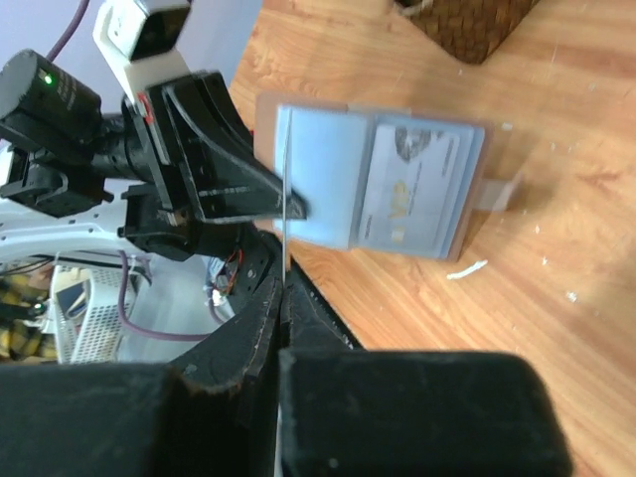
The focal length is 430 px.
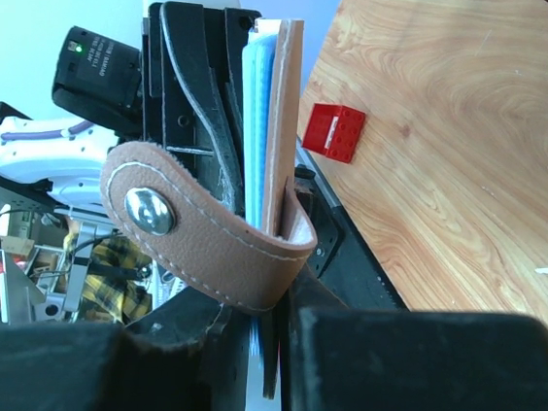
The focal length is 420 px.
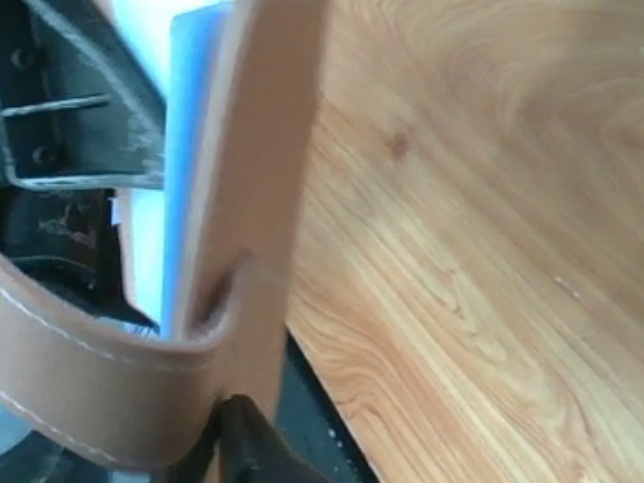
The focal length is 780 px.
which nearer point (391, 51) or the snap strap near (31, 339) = The snap strap near (31, 339).
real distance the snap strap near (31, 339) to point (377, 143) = 13.0 inches.
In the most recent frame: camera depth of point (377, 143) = 16.7 inches.
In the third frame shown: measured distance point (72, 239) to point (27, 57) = 8.7 inches.
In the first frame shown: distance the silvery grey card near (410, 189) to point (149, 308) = 28.0 inches.
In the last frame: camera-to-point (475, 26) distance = 15.2 inches.
